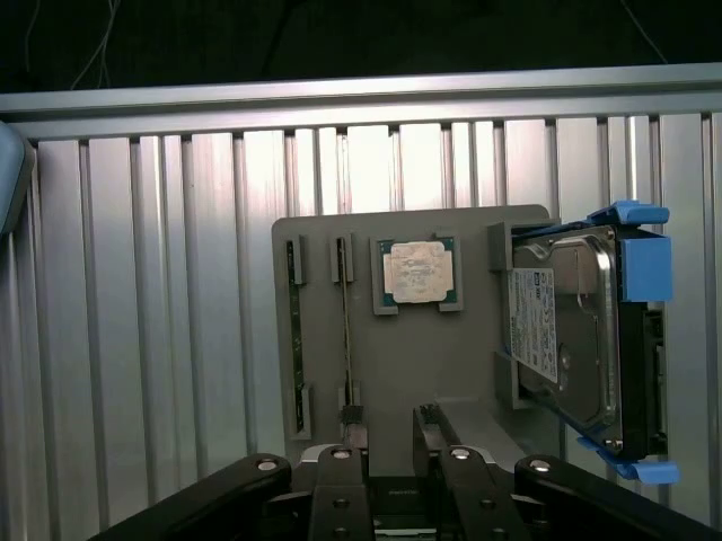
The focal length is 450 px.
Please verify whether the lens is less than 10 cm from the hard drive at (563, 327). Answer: Nope.
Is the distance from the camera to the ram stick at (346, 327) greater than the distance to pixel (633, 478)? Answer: Yep.
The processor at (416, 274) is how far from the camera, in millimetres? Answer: 317 mm.
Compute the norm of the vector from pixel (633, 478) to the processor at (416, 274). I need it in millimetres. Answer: 176 mm.
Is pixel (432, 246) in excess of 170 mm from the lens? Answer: Yep.
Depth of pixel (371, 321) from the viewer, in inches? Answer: 13.0 in.
